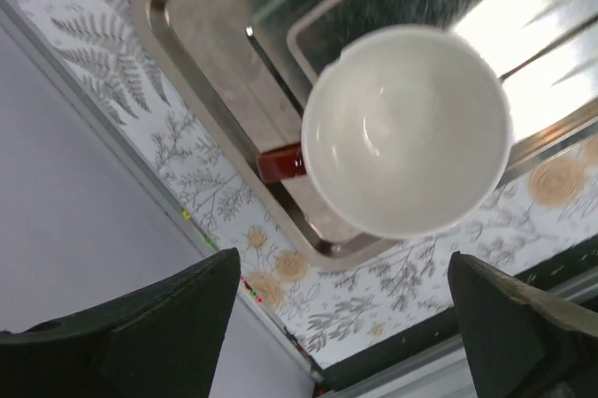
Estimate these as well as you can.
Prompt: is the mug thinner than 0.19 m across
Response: Yes

